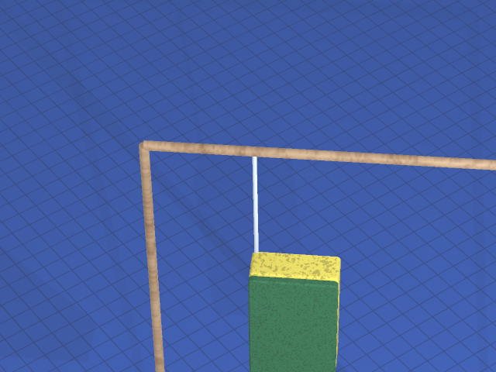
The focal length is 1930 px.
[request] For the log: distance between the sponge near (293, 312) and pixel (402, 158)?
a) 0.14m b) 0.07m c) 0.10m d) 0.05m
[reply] a) 0.14m
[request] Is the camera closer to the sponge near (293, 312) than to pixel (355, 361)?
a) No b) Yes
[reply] b) Yes
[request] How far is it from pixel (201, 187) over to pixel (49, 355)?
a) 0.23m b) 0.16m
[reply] a) 0.23m
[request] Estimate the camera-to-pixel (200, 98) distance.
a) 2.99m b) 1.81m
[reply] b) 1.81m
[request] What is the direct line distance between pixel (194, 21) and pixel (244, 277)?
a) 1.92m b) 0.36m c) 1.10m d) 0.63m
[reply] b) 0.36m
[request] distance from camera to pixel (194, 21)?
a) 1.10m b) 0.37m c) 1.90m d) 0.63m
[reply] c) 1.90m
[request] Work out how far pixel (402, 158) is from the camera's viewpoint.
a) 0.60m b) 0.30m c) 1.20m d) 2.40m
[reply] c) 1.20m
